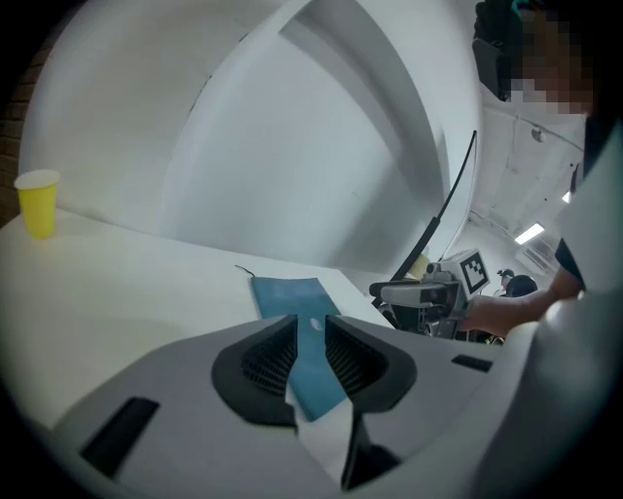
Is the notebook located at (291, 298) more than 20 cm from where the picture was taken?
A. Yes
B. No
A

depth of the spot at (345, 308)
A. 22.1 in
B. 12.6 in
B

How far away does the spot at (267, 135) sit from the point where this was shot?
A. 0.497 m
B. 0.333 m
B

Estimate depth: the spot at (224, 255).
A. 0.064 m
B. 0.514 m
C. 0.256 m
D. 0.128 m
C

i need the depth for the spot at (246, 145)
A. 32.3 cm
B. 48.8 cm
A

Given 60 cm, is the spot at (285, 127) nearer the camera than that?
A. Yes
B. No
A

